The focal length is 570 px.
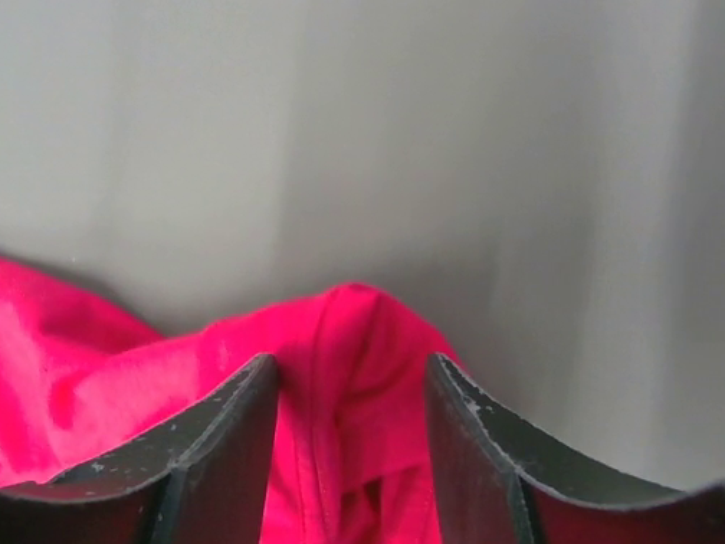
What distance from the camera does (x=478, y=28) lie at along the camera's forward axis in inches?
6.54

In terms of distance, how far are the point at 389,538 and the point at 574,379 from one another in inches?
2.88

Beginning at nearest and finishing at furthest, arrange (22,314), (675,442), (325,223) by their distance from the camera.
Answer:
(675,442) → (325,223) → (22,314)

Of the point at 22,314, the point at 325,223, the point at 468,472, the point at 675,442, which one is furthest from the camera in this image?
the point at 22,314

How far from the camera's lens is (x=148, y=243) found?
212 mm

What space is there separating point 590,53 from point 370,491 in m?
0.139

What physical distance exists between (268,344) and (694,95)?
0.130 meters

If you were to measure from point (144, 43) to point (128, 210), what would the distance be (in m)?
0.062

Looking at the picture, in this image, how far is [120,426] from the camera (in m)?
0.179

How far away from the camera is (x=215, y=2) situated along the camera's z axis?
199 mm

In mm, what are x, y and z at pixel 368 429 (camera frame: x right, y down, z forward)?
(2, 43, 153)

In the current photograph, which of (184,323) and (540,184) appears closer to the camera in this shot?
(540,184)

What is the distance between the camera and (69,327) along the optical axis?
20.3 cm

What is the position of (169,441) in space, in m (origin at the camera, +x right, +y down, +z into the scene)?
(-0.030, 0.027, 0.088)

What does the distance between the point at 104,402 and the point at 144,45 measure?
130mm

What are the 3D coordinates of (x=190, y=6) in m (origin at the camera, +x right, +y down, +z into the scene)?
(-0.061, -0.094, 0.203)

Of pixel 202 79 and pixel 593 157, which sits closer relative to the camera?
pixel 593 157

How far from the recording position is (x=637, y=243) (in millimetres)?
152

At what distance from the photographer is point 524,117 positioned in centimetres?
16.2

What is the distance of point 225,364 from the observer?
6.20 inches

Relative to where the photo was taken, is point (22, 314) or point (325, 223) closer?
point (325, 223)

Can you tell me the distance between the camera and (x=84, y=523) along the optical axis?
0.046m

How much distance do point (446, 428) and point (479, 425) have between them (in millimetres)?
21
